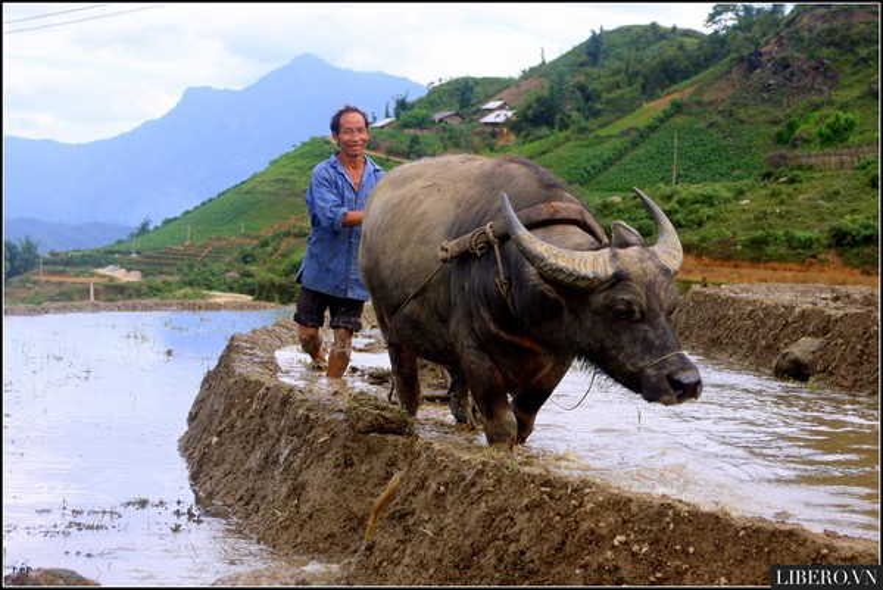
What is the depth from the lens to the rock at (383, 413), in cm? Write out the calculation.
Edges: (345, 417), (413, 420)
True size across the line of sight ≈ 36.3 cm
Size in pixels = √((413 - 345)² + (420 - 417)²) = 68 px
Focal length ≈ 1140 px
Depth = focal length · true size / size in pixels = 1140 · 36.3 / 68 = 608.6 cm
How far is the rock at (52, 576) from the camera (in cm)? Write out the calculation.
Edges: (4, 582), (98, 582)
True size across the line of sight ≈ 30.9 cm
Size in pixels = 98 - 4 = 94 px
Depth = focal length · true size / size in pixels = 1140 · 30.9 / 94 = 374.7 cm
